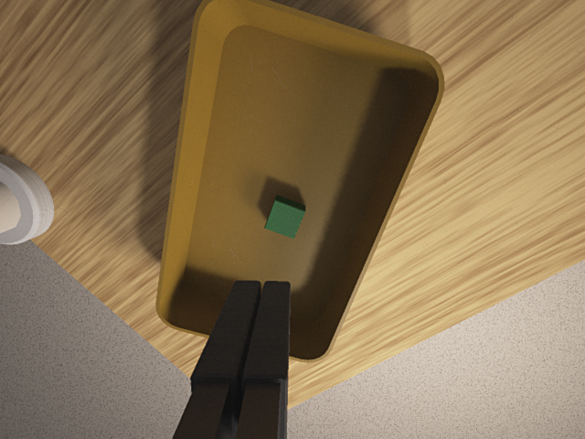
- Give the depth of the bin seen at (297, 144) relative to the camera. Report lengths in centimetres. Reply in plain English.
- The image puts the bin seen at (297, 144) at a depth of 24.8 cm.
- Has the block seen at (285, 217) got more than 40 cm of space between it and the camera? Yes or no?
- no
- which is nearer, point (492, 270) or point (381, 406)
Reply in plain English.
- Measured from the camera, the closer of point (492, 270) and point (381, 406) is point (492, 270).
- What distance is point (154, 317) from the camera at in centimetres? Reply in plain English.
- From where the picture was taken, point (154, 317) is about 32.6 cm away.
